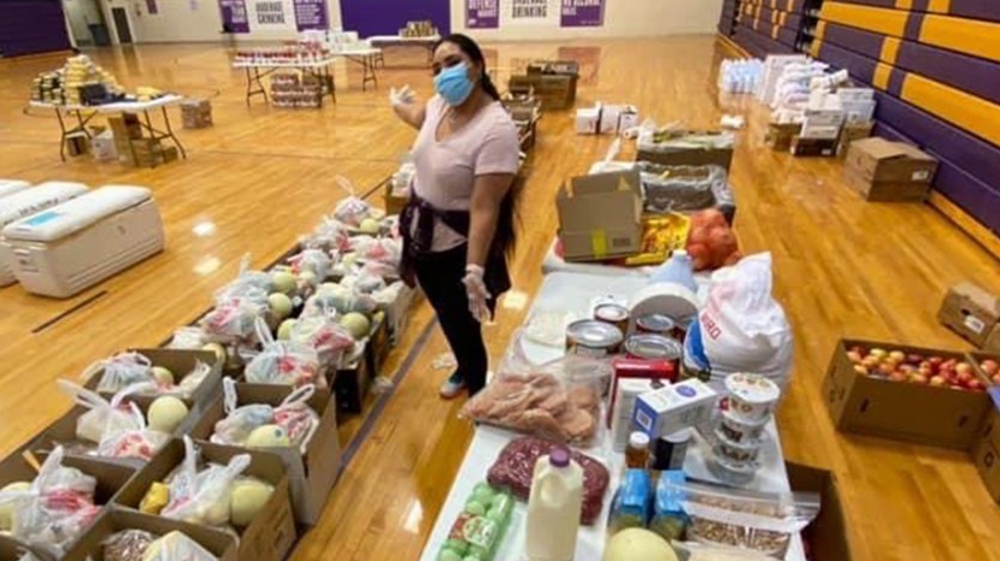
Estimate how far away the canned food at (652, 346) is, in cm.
140.0
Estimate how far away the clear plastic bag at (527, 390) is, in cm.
141.7
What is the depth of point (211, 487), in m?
1.86
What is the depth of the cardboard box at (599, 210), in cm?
214.3
